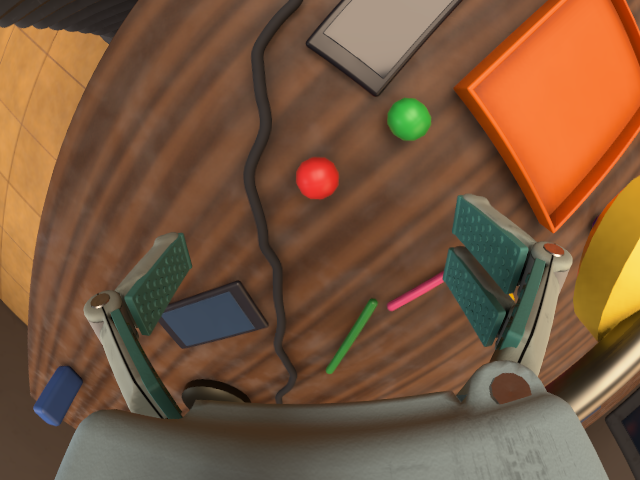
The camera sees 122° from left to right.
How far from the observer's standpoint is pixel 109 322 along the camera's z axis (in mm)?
73

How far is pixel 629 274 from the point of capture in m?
0.077

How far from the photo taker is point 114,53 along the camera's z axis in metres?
0.189

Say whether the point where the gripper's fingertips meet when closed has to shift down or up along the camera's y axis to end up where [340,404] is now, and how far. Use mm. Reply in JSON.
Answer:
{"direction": "down", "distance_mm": 24}

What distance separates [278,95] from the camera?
0.219 m

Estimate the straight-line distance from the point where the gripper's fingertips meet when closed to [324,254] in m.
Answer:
0.156

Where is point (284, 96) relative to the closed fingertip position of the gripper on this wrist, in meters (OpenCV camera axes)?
(-0.028, -0.116, 0.089)

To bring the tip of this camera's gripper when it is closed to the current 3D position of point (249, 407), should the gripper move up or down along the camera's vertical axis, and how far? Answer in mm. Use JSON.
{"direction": "down", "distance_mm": 24}

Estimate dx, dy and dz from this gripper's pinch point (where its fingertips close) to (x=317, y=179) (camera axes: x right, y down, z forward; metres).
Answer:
(-0.001, -0.046, 0.088)

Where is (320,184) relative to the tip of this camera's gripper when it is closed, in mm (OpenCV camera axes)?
(1, -43, 89)

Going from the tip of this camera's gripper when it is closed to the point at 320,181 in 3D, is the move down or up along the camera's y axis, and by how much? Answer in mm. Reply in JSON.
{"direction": "up", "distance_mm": 45}

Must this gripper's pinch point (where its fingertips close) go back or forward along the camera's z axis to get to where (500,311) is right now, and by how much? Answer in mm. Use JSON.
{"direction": "back", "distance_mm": 40}

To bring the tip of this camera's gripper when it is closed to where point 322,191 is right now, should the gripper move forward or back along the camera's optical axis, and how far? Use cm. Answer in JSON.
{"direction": "forward", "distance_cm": 9.3}

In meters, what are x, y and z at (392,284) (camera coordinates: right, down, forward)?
(0.075, 0.046, 0.304)

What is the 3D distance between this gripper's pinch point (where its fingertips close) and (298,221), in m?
0.142

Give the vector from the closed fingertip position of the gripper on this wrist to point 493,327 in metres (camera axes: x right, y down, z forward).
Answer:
(0.063, 0.030, -0.037)

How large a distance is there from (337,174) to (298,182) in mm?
31

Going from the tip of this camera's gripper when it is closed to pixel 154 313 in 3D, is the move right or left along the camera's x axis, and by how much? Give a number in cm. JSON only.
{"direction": "left", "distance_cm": 6.0}

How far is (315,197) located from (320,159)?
3.0 cm

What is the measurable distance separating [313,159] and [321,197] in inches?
1.18
